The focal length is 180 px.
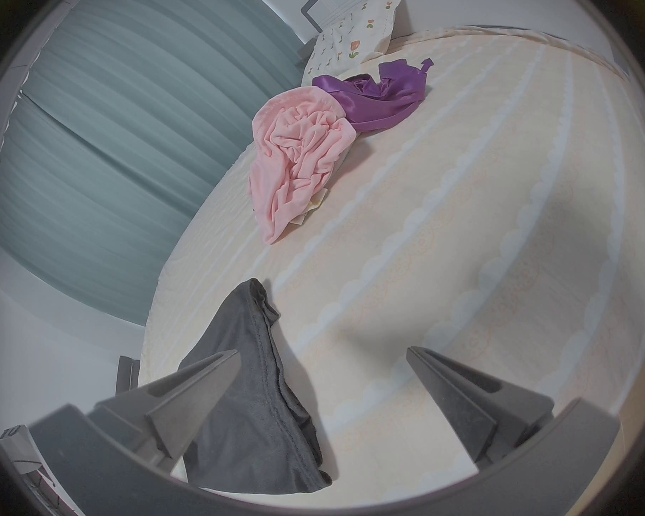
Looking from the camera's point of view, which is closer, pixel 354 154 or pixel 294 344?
pixel 294 344

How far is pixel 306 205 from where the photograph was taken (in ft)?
0.753

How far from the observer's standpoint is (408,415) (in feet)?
0.294

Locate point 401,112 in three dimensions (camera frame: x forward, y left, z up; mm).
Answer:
(216, -116, 213)

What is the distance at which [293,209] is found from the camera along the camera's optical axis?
0.226 meters

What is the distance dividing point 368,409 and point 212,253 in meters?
0.480

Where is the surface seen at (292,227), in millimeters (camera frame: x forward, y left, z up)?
(255, 42, 43)

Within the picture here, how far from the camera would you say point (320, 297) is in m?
0.176

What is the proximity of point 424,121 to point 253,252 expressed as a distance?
32.3 cm

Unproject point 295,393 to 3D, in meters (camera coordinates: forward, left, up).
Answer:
(0.143, 0.024, -0.123)

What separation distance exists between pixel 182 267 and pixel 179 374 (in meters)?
0.791

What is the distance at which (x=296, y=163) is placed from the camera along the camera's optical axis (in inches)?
9.32

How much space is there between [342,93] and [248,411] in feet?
1.357

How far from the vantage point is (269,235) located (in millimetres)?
254

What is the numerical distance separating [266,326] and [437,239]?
179mm

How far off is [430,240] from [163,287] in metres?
1.195

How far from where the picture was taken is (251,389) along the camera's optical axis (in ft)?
0.501

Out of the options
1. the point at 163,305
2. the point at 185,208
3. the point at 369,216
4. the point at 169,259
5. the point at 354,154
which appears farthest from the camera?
the point at 185,208

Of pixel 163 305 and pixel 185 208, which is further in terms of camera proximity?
pixel 185 208

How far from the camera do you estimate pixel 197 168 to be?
1.140 meters

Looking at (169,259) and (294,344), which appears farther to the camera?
(169,259)

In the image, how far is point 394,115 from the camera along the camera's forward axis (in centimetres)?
21.8

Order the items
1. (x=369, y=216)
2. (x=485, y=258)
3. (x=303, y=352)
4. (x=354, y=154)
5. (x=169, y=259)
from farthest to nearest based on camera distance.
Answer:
1. (x=169, y=259)
2. (x=354, y=154)
3. (x=369, y=216)
4. (x=303, y=352)
5. (x=485, y=258)
